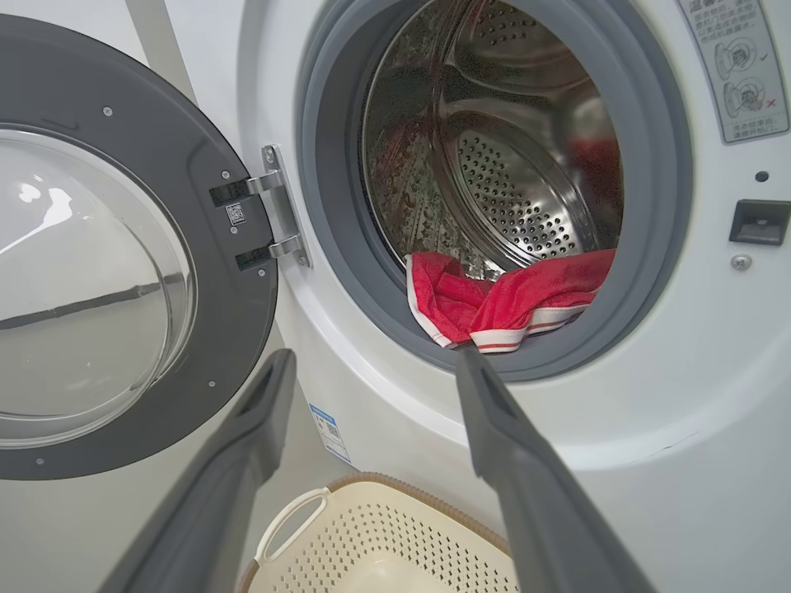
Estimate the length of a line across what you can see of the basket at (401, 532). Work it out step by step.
Physical size ≈ 23.8 cm
Edge pixels: (265, 532), (493, 532)
Size in the image = 493 - 265 = 228 px
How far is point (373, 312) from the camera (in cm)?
44.3
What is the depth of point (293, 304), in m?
0.519
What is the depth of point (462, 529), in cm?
41.4
